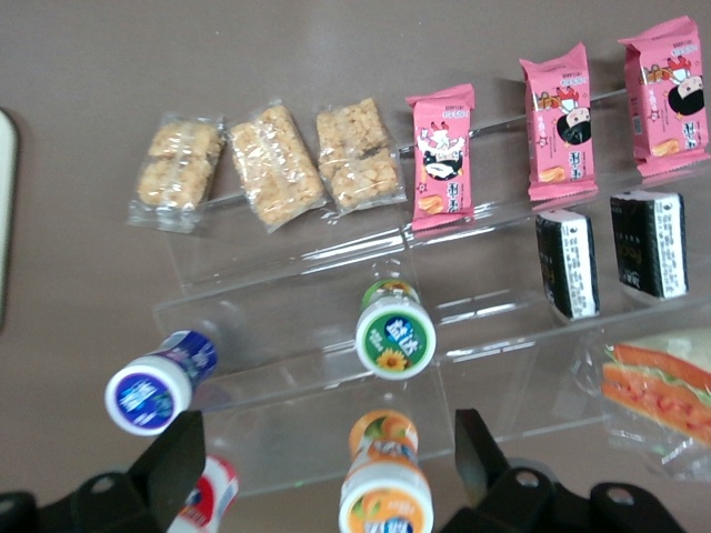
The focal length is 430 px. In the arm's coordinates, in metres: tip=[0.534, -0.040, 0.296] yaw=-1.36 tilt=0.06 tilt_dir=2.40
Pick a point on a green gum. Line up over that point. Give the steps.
Green gum: pixel (392, 334)
Where the gripper would land: (366, 271)
Error right in the image ≈ 0.024 m
Error up in the image ≈ -0.016 m
Image right, in the arm's axes = (cos(yaw), sin(yaw)) = (cos(-1.36), sin(-1.36)) = (0.209, -0.978)
Image up, in the arm's axes = (-sin(yaw), cos(yaw)) = (0.978, 0.209)
Move = error right × image right + error up × image up = 0.024 × (0.209, -0.978) + (-0.016) × (0.978, 0.209) = (-0.011, -0.027) m
New position = tip + move = (0.534, -0.040) + (-0.011, -0.027) = (0.523, -0.067) m
Distance to move = √((-0.011)² + (-0.027)²) = 0.029 m
Lined up before moving (within 0.02 m)? 0.029 ≥ 0.02, so no
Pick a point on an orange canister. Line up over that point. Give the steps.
Orange canister: pixel (383, 495)
Where the gripper would land: (366, 271)
Error right in the image ≈ 0.017 m
Error up in the image ≈ -0.091 m
Image right, in the arm's axes = (cos(yaw), sin(yaw)) = (cos(-1.36), sin(-1.36)) = (0.209, -0.978)
Image up, in the arm's axes = (-sin(yaw), cos(yaw)) = (0.978, 0.209)
Move = error right × image right + error up × image up = 0.017 × (0.209, -0.978) + (-0.091) × (0.978, 0.209) = (-0.085, -0.036) m
New position = tip + move = (0.534, -0.040) + (-0.085, -0.036) = (0.449, -0.076) m
Distance to move = √((-0.085)² + (-0.036)²) = 0.092 m
Lined up before moving (within 0.02 m)? 0.092 ≥ 0.02, so no
